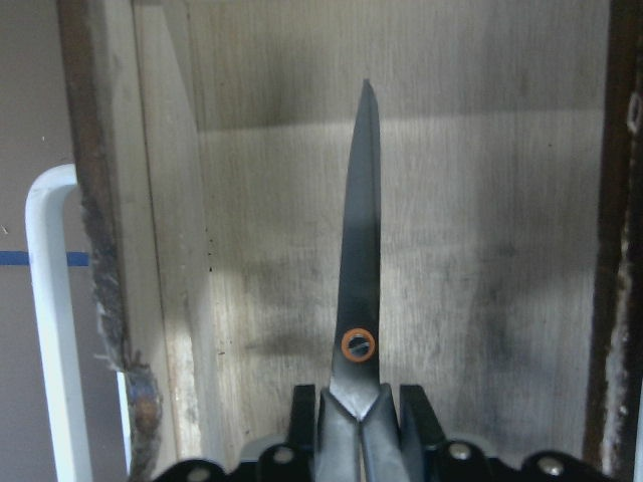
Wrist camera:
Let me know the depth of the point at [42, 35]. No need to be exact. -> About 30 centimeters
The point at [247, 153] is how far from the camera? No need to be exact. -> About 20 centimeters
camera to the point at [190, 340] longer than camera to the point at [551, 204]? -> Nope
